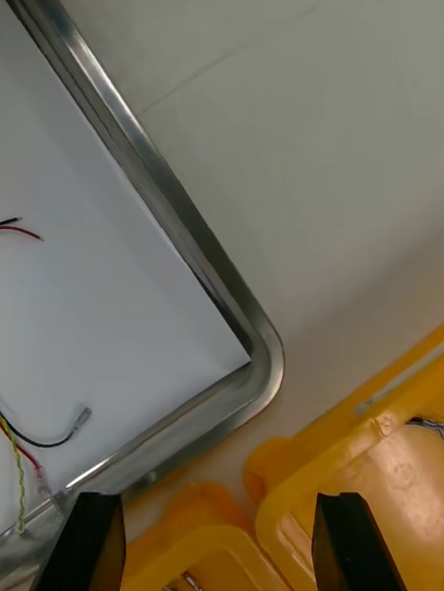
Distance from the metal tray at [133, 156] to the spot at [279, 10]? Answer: 5.6 inches
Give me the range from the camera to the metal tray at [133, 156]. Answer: 10.2 inches
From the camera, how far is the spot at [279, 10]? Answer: 11.2 inches
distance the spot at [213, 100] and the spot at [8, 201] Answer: 5.8 inches
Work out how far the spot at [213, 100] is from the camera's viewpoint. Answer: 11.1 inches
